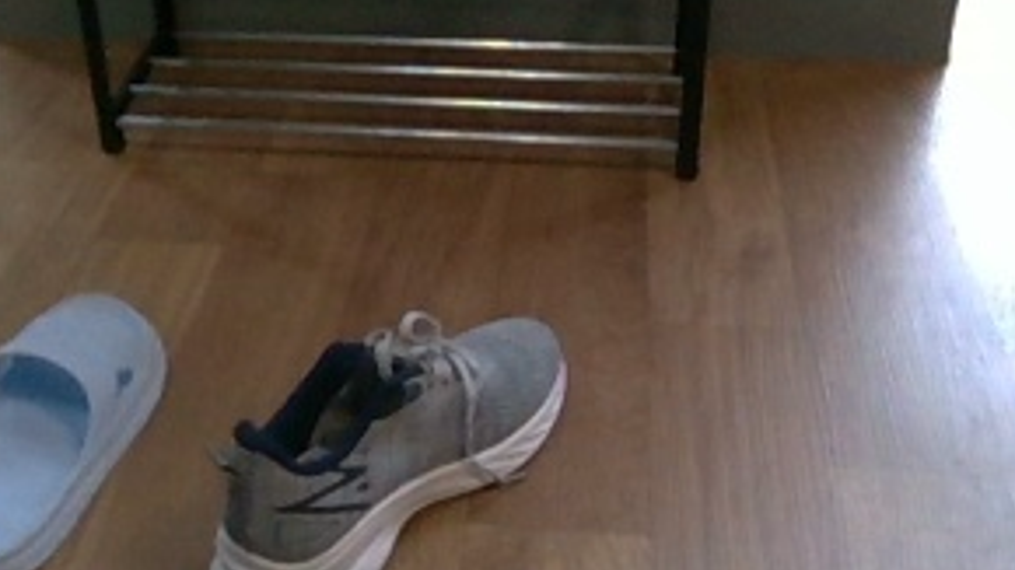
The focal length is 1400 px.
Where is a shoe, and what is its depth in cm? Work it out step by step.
Location: (404, 417)
Edge pixels: (214, 556), (545, 327)
Apparent span = √((545 − 214)² + (556 − 327)²) = 402 px
Actual span ≈ 23.8 cm
Depth = focal length × actual span / apparent span = 1400 × 23.8 / 402 = 82.9 cm
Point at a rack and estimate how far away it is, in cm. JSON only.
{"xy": [607, 99], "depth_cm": 128.0}
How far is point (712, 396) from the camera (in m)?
0.91
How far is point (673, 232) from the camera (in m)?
1.09
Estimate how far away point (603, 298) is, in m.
1.01
